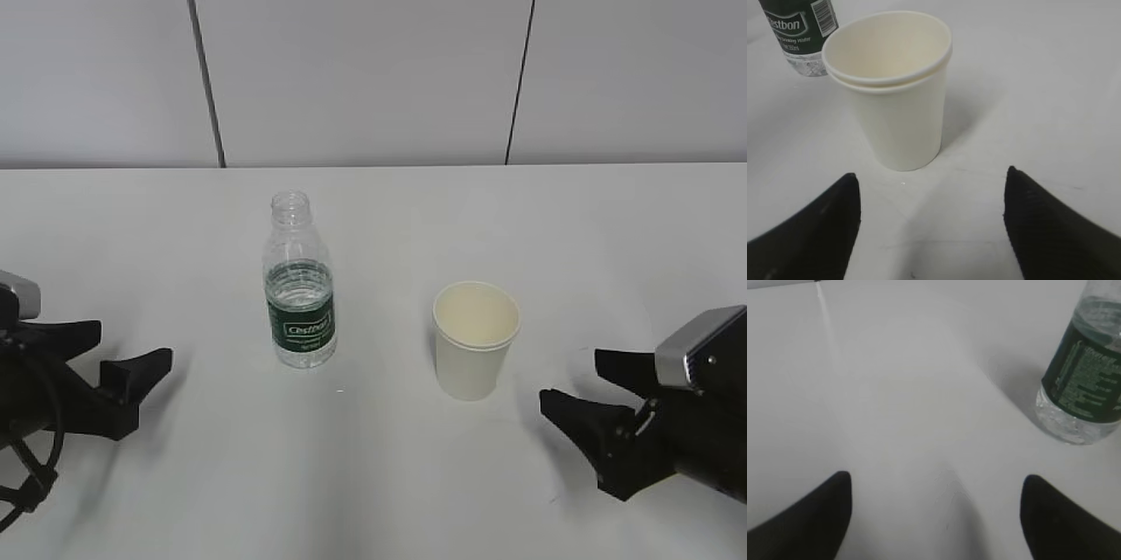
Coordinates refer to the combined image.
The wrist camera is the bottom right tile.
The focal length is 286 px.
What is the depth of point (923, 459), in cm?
19.1
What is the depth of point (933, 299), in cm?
37.0
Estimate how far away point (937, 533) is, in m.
0.157
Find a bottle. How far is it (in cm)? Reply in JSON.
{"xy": [1086, 379], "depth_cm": 17.5}
